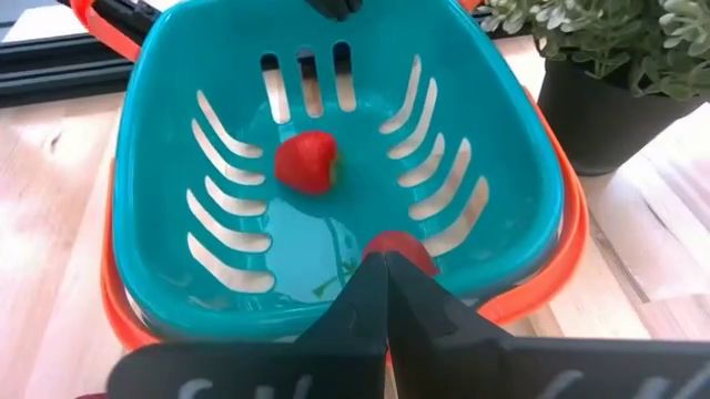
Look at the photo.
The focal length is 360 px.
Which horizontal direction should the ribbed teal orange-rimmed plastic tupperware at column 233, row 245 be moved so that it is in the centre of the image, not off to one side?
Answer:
Right.
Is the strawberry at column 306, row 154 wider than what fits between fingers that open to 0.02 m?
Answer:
Yes.
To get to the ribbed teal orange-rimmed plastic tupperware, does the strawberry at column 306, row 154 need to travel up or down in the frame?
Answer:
Down.
